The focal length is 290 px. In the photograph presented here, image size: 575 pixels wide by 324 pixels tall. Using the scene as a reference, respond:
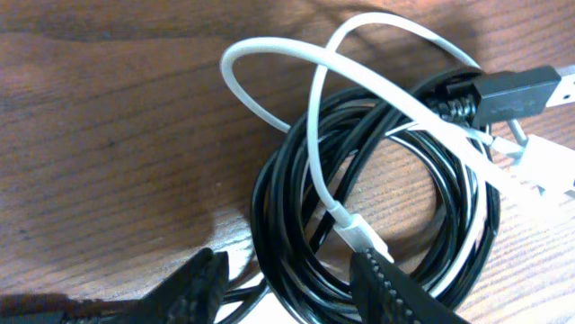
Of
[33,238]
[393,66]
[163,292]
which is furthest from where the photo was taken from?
[393,66]

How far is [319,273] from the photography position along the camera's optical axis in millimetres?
99

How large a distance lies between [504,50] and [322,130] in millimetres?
95

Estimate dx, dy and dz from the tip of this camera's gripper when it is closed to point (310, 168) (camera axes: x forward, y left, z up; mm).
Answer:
(3, -8, 32)

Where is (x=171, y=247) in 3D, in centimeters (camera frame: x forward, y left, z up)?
(10.3, 4.2, -3.0)

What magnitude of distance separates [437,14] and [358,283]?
10.6cm

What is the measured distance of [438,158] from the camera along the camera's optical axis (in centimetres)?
11.3

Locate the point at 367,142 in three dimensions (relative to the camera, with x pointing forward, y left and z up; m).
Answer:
(0.098, -0.026, 0.007)

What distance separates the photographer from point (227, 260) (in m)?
0.106

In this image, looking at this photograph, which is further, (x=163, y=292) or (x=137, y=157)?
(x=137, y=157)

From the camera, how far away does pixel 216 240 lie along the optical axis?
107 millimetres

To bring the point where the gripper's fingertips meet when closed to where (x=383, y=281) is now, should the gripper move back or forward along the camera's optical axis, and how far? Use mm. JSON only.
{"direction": "back", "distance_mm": 20}

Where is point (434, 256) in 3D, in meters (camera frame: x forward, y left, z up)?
(0.120, -0.060, -0.039)

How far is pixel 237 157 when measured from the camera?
10.4cm

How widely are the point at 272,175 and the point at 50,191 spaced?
0.228 feet

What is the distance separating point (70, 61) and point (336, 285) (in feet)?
0.362

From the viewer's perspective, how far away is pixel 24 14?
8.2cm

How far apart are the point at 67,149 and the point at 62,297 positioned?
0.050 m

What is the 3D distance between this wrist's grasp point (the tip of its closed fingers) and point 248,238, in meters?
0.021

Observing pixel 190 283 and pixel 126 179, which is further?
pixel 126 179

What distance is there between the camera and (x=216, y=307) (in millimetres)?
97

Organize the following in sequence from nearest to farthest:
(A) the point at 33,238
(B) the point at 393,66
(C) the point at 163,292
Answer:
(C) the point at 163,292
(A) the point at 33,238
(B) the point at 393,66

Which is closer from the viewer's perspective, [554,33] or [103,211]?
[103,211]

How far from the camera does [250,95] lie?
0.332 feet

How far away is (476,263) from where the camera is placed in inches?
4.73

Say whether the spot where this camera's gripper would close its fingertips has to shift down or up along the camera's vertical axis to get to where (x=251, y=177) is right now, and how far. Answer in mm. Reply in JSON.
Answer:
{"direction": "up", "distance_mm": 28}

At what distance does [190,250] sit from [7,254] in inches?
2.14
